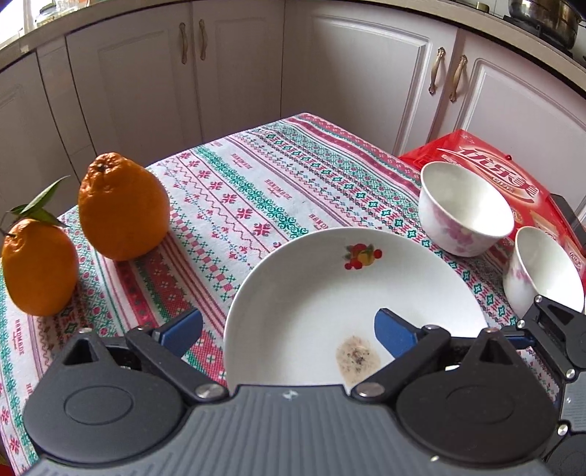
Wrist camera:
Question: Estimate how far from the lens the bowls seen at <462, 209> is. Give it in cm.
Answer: The bowls seen at <462, 209> sits about 26.5 centimetres away.

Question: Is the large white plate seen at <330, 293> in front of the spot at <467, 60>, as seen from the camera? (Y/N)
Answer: Y

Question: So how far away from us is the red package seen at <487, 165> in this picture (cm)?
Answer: Estimated at 40.3 centimetres.

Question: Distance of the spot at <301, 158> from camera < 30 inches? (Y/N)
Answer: Y

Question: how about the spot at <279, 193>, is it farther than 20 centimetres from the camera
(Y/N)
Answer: Y

